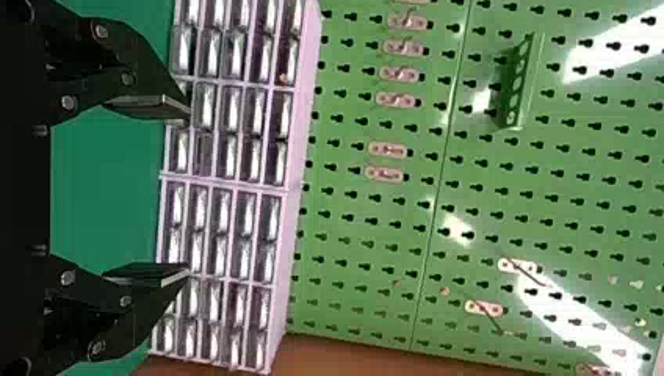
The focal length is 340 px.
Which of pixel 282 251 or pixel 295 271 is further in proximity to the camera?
pixel 295 271

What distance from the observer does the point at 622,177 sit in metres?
0.736

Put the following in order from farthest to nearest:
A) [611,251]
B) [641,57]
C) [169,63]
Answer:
[611,251] → [641,57] → [169,63]

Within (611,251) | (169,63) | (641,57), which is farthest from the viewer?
(611,251)

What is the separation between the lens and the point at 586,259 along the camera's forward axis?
2.514 ft

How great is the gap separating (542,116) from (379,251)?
1.576ft

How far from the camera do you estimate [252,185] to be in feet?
2.045

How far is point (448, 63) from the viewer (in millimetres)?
739

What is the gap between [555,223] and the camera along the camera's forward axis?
761 mm

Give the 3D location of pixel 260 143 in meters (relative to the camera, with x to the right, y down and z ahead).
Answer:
(-0.132, -0.087, 0.613)

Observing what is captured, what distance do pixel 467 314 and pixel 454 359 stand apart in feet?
0.459

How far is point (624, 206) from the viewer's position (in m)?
0.743

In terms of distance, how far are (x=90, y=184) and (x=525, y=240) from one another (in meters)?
0.847

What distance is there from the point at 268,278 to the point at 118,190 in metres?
0.298

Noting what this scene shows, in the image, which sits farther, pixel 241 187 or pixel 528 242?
pixel 528 242

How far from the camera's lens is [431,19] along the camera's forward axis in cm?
73.1

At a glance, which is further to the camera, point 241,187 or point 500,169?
point 500,169

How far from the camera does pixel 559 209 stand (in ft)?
2.484

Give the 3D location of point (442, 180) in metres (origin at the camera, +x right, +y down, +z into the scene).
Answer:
(0.248, -0.023, 0.772)

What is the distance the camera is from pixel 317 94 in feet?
2.605

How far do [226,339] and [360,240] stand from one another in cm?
35.9

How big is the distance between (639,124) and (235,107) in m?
0.842

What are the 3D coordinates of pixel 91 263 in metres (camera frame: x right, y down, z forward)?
(-0.350, 0.105, 0.483)
